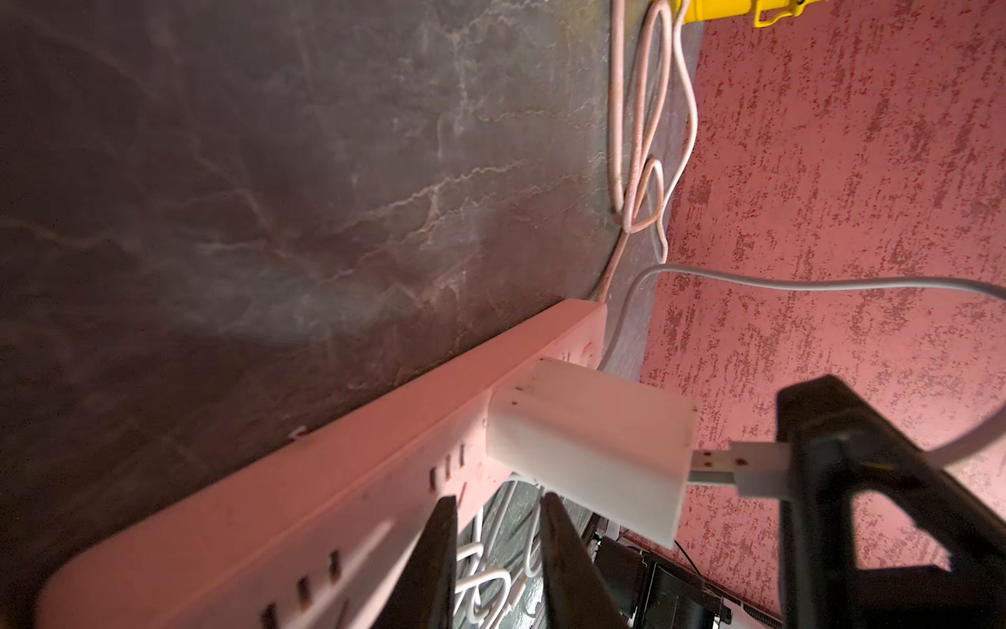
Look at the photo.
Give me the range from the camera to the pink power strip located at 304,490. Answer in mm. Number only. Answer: 73
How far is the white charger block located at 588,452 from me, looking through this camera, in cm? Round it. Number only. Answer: 10
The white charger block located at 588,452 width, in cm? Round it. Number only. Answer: 6
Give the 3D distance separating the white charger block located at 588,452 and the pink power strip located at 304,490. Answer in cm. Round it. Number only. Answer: 7
